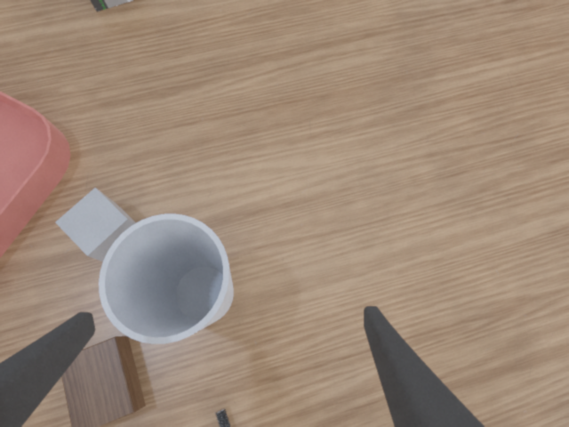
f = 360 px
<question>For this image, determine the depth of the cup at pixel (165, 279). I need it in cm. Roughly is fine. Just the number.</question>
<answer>25</answer>
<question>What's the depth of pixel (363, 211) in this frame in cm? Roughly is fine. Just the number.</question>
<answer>30</answer>
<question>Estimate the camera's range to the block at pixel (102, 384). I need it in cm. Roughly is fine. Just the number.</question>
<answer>24</answer>
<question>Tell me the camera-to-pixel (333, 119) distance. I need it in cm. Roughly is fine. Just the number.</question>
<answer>33</answer>
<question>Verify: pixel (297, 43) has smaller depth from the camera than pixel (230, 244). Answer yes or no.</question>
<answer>No</answer>
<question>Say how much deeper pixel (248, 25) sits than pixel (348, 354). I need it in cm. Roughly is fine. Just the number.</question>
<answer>9</answer>
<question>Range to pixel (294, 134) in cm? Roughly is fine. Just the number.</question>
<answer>32</answer>
